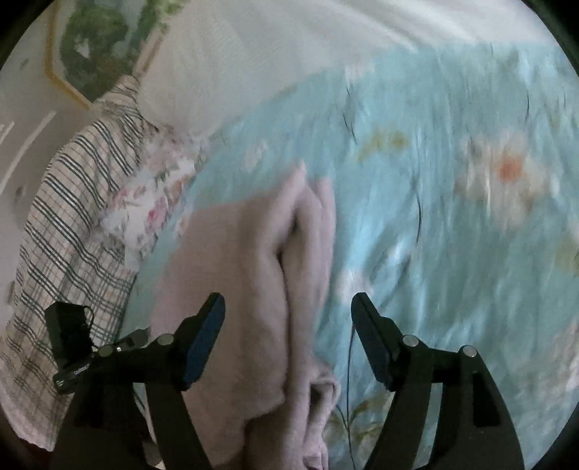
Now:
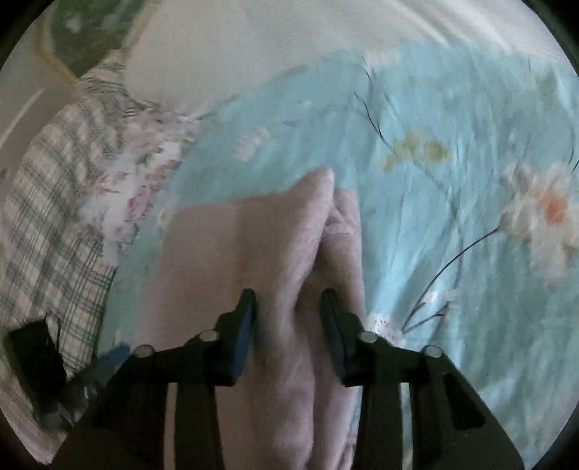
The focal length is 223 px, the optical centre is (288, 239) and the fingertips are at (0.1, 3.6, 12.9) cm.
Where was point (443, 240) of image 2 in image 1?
[404, 209]
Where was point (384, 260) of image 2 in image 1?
[354, 229]
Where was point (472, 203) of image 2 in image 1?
[430, 178]
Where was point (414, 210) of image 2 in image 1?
[380, 190]
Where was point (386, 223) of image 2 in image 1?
[356, 203]
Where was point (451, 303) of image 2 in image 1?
[412, 257]
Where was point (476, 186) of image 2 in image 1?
[433, 164]
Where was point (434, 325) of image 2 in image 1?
[398, 277]
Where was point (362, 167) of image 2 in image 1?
[339, 163]
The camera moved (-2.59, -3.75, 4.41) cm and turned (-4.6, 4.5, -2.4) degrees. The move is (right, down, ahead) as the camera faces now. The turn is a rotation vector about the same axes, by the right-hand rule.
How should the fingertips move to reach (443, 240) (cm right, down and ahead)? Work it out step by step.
Same point in image 1: (404, 209)
Lens distortion: too large to triangulate
Estimated depth: about 13.4 cm
Right of the camera: about 11.2 cm
Down from the camera: about 0.0 cm
Offset = (right, down, depth) - fingertips = (11.2, 0.0, 13.4) - (0.1, 3.6, 12.9) = (11.1, -3.6, 0.5) cm
Between the fingers? no
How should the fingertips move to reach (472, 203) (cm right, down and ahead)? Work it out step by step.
Same point in image 1: (430, 178)
Lens distortion: too large to triangulate
Estimated depth: about 12.7 cm
Right of the camera: about 14.3 cm
Down from the camera: about -2.8 cm
Offset = (right, down, depth) - fingertips = (14.3, -2.8, 12.7) - (0.1, 3.6, 12.9) = (14.2, -6.4, -0.2) cm
Between the fingers? no
